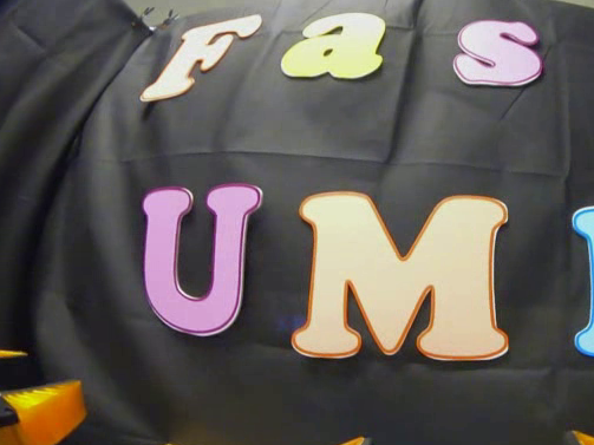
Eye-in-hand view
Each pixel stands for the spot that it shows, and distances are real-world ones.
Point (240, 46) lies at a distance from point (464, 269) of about 0.623 meters.
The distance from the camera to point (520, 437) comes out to 0.372 meters.
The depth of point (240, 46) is 0.669 meters.
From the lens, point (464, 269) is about 0.455 meters away.
